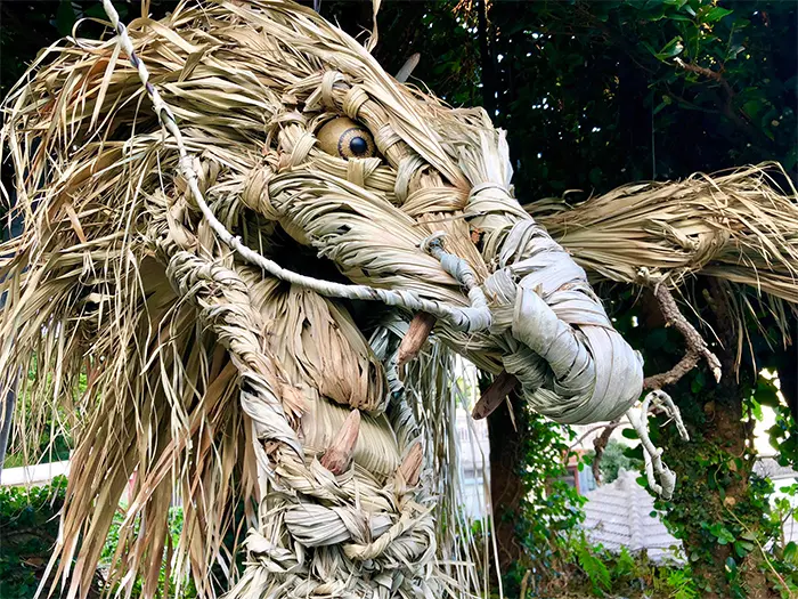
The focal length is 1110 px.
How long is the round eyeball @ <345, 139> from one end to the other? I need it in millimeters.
~92 mm
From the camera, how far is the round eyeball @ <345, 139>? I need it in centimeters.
~170.0 cm
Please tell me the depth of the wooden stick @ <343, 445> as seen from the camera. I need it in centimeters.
~153.6 cm
